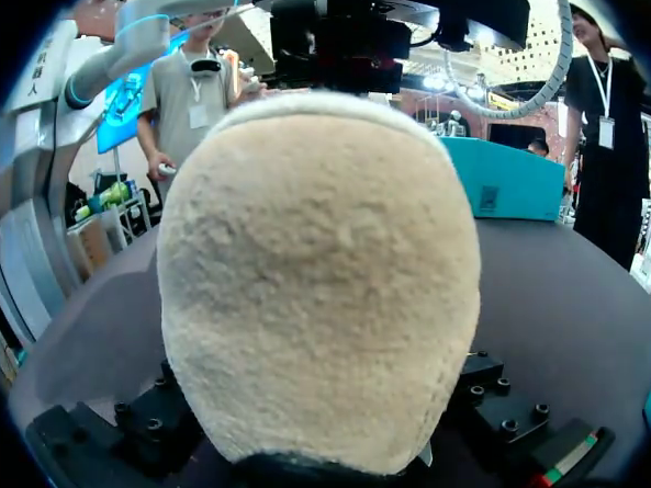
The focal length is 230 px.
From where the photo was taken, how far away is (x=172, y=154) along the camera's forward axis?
693 millimetres

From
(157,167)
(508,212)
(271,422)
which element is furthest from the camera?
(157,167)

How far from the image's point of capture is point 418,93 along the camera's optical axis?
492.8cm

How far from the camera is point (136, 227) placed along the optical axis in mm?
1663

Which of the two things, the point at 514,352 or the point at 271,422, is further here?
the point at 514,352

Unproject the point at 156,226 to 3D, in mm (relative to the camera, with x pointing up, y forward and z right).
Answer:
(46, 419, -381)

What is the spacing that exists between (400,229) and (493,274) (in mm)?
225

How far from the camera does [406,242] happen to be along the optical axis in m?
0.040

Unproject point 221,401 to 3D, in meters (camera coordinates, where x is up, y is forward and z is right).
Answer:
(-0.036, 0.040, -0.025)

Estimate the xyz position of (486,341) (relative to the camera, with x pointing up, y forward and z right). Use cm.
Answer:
(-6.7, 12.2, 11.3)

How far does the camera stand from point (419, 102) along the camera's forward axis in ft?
16.409

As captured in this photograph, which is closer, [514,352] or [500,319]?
[514,352]

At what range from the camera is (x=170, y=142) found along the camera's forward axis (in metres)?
0.671

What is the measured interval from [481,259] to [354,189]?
255 mm

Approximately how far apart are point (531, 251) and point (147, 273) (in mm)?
523

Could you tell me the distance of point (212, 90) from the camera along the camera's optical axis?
0.701 m

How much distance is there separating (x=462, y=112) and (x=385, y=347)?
6.825 metres

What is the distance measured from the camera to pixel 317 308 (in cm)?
4.0

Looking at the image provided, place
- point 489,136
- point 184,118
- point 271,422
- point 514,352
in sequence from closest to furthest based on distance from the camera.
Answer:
1. point 271,422
2. point 514,352
3. point 184,118
4. point 489,136

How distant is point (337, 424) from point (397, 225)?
0.043m

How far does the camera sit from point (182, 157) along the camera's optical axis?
721 mm

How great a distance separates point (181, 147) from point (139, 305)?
77.4 cm

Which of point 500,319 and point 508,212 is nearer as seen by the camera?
point 500,319
